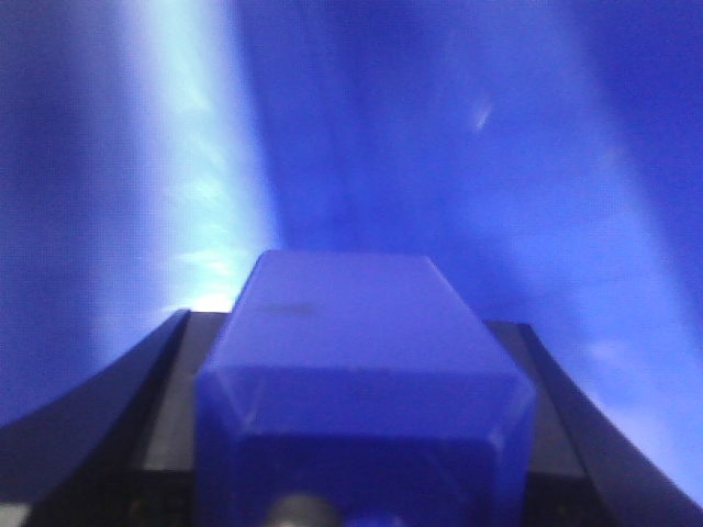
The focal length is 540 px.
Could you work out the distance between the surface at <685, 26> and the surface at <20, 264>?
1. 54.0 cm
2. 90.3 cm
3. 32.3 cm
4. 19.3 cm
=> 3
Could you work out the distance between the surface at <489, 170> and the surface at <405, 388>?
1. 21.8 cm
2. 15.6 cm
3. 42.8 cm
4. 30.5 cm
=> 1
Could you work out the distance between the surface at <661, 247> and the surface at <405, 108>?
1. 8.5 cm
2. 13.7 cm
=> 2
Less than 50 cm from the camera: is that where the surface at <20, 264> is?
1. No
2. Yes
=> 2
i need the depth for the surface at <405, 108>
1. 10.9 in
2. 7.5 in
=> 1
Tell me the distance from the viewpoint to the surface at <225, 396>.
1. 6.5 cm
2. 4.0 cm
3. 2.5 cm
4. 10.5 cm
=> 1
